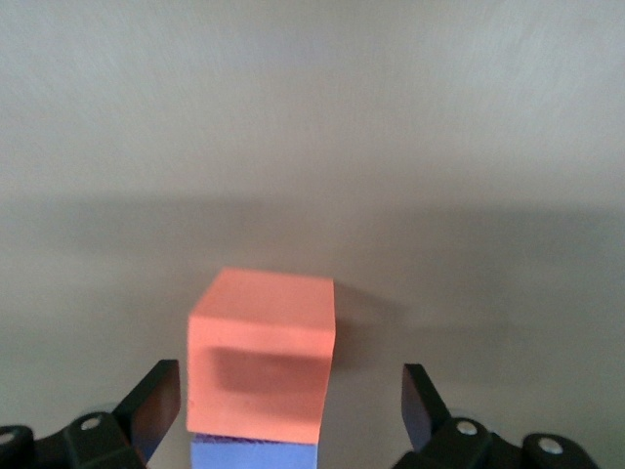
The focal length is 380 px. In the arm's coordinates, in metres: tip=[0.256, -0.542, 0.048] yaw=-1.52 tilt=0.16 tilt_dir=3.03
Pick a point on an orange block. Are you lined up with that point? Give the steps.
Orange block: at (261, 353)
Spot straight below the gripper: (291, 381)
Gap right in the image ≈ -0.011 m
Gap up in the image ≈ 0.018 m
Image right, in the arm's axes = (cos(yaw), sin(yaw)) = (cos(-1.52), sin(-1.52)) = (0.051, -0.999)
Image up, in the arm's axes = (-sin(yaw), cos(yaw)) = (0.999, 0.051)
Move = gap right × image right + gap up × image up = -0.011 × (0.051, -0.999) + 0.018 × (0.999, 0.051) = (0.017, 0.012) m
Target = tip + move = (0.256, -0.542) + (0.017, 0.012) = (0.273, -0.530) m
Length of the move = √(0.017² + 0.012²) = 0.021 m
Lined up (within 0.02 m)? 0.021 ≥ 0.02, so no
